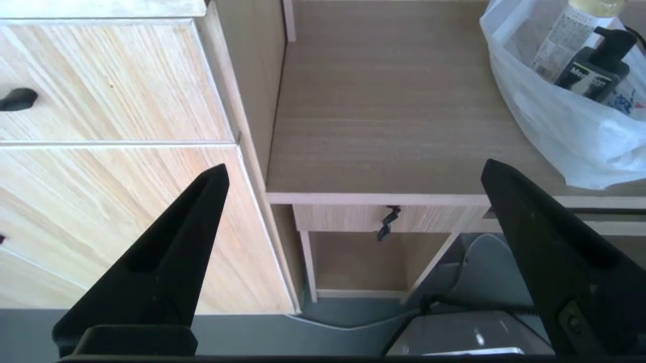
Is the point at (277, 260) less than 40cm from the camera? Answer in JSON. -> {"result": false}
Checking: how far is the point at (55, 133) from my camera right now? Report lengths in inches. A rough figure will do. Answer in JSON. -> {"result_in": 13}
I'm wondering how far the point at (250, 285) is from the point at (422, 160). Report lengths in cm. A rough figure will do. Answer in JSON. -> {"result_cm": 46}
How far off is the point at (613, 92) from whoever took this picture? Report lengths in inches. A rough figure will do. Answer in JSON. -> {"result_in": 18}
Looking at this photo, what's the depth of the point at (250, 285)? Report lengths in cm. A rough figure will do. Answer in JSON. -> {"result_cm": 72}
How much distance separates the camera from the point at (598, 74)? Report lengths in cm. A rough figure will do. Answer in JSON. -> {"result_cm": 42}
